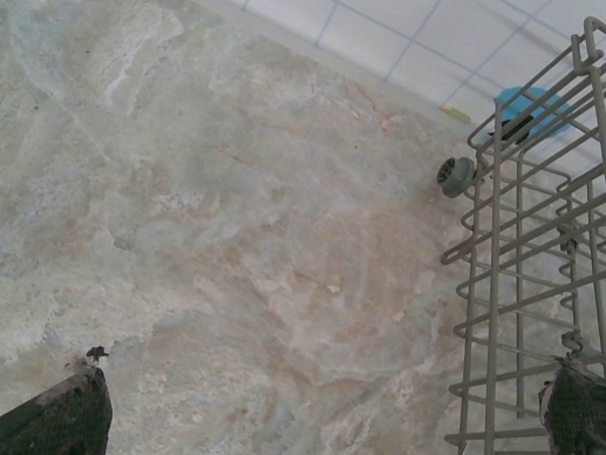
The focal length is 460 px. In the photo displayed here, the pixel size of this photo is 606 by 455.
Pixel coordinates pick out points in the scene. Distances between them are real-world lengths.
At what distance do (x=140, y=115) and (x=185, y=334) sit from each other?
0.157 meters

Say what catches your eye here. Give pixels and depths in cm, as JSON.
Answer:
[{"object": "rack wheel", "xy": [458, 175], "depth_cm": 37.0}]

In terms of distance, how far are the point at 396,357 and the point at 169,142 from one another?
218 mm

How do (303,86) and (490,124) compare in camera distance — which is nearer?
(303,86)

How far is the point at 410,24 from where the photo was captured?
1.373ft

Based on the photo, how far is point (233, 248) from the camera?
0.308 metres

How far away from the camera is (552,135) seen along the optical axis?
1.604ft

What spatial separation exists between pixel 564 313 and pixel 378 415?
0.219 m

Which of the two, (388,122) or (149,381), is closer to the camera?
(149,381)

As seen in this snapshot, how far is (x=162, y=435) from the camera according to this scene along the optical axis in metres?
0.245

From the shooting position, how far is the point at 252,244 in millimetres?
315

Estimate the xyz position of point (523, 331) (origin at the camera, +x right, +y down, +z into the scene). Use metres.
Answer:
(0.183, 0.086, 0.371)

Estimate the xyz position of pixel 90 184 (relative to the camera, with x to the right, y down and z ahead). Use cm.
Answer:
(-13.2, -2.7, 29.1)

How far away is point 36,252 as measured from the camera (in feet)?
0.862

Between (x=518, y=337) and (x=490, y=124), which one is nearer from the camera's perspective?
(x=518, y=337)

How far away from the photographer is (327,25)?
43.6cm

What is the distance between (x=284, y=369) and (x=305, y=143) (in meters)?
0.178

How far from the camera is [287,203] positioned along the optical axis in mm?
340
